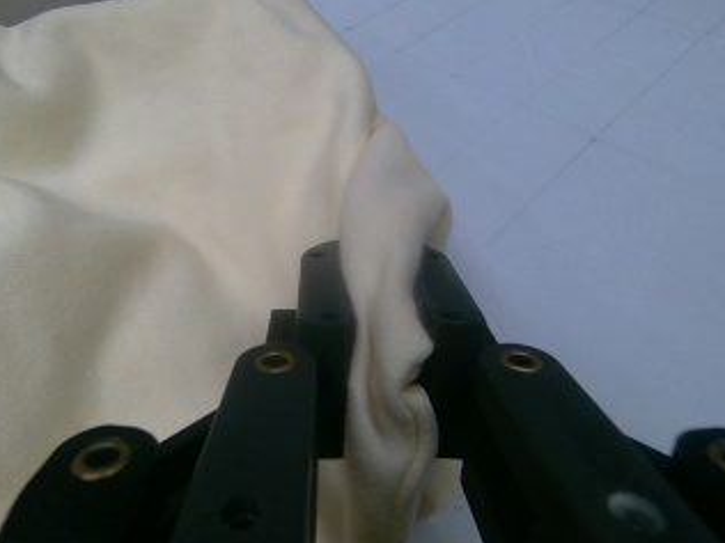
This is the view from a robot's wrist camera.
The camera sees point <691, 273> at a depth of 14.8 cm.
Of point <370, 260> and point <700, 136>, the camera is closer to point <370, 260>.
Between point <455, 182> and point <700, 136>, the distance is 9.4 cm.
